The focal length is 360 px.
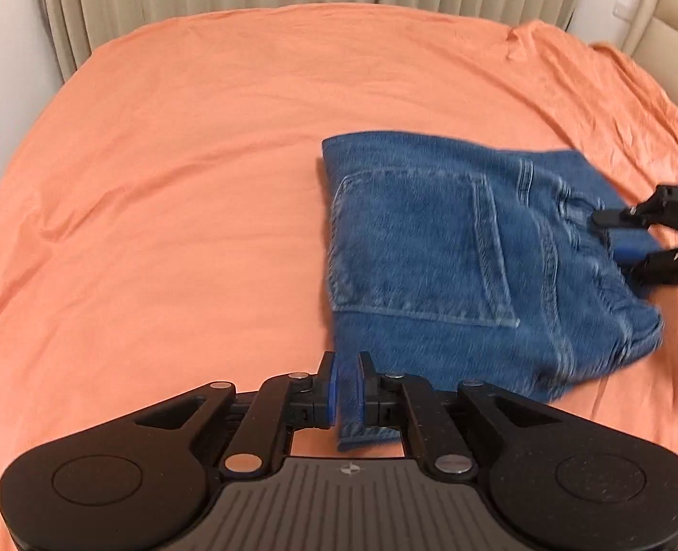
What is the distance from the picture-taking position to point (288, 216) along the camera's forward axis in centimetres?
27.9

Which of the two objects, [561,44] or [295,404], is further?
[561,44]

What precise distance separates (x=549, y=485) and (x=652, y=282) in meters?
0.318

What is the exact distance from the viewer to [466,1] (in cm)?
111.3

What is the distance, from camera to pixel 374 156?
26.4cm

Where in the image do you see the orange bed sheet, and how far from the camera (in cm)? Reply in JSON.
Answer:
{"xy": [180, 170], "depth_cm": 30.0}

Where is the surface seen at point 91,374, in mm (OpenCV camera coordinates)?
(-162, 64, 187)

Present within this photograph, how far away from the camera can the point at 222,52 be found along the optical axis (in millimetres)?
489

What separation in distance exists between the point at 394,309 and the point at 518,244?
0.350 feet

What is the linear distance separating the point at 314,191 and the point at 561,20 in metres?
1.934

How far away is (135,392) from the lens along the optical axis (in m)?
0.182

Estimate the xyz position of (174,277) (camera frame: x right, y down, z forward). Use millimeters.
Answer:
(-116, 1, 233)

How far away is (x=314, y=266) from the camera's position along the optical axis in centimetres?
25.3

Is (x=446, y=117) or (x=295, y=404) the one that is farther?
(x=446, y=117)

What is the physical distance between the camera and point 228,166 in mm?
308

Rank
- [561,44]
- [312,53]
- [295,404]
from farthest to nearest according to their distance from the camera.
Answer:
[561,44], [312,53], [295,404]

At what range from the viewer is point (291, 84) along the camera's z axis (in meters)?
0.431

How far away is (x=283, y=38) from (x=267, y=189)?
43.4 cm
